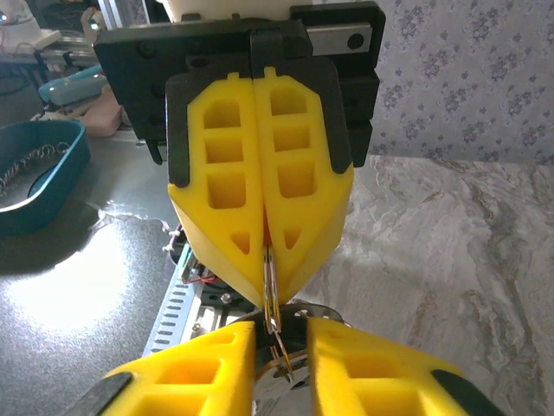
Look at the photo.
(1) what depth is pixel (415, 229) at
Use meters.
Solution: 0.52 m from the camera.
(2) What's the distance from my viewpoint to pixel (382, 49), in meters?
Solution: The depth is 0.58 m.
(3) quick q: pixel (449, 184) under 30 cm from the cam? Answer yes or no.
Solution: no
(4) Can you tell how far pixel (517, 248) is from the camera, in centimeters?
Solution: The depth is 50 cm.
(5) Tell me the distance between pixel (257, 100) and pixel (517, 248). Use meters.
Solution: ~0.54 m
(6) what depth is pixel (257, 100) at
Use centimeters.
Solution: 10 cm from the camera.
